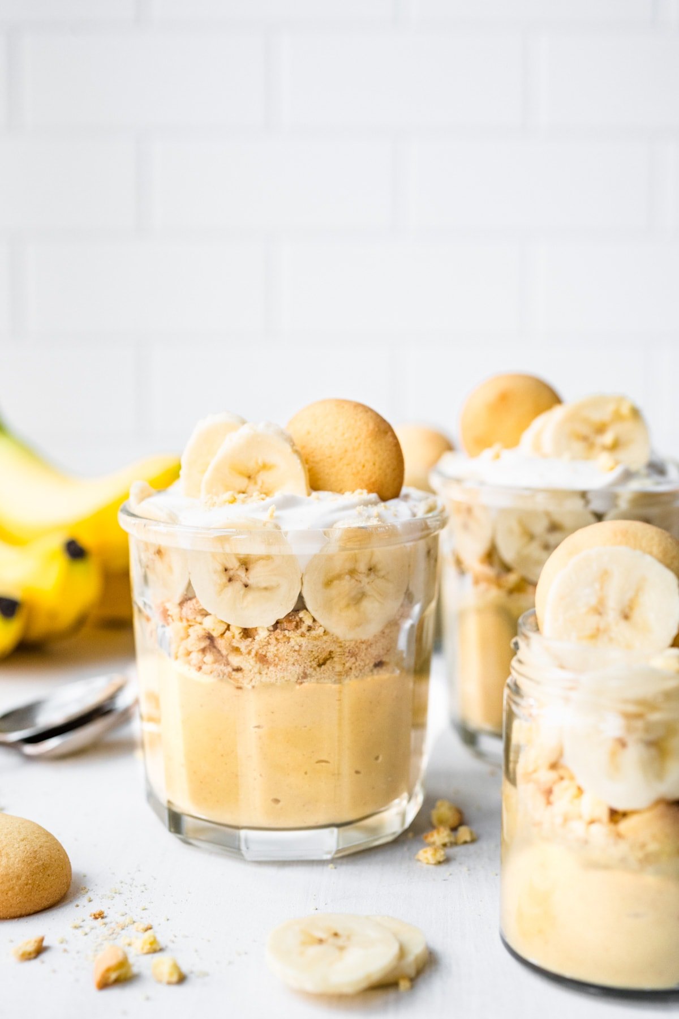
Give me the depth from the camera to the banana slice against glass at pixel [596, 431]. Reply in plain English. Somewhere near 50.1 centimetres.
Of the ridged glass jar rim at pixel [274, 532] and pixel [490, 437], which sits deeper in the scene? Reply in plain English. Pixel [490, 437] lies farther out.
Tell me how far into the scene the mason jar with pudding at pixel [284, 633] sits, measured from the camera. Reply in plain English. Maybe 41.1 centimetres.
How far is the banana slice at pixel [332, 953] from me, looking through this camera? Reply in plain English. Roughly 37.0 centimetres from the viewpoint.
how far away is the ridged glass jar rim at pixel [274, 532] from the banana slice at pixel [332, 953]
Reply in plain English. Close to 10.4 centimetres.
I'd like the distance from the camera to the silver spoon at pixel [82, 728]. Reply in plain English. It's 51.1 centimetres away.
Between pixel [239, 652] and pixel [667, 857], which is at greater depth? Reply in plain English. Probably pixel [239, 652].
